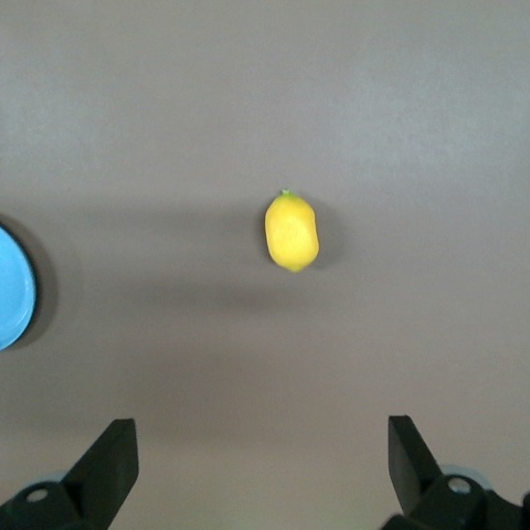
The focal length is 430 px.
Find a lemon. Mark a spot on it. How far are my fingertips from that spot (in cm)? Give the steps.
Where the fingertips would meet: at (263, 422), depth ≈ 16.4 cm
Lemon: at (290, 220), depth ≈ 45.7 cm
Ahead = object depth - fingertip depth = 45.7 - 16.4 = 29.3 cm
Right of the fingertips ≈ 1.0 cm
Down from the fingertips ≈ -10.9 cm
Straight-line distance = √(ahead² + right² + down²) = √(29.3² + 1.0² + (-10.9)²) = 31.3 cm
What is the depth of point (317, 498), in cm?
60.5
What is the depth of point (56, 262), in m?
0.561
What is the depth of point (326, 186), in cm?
50.5
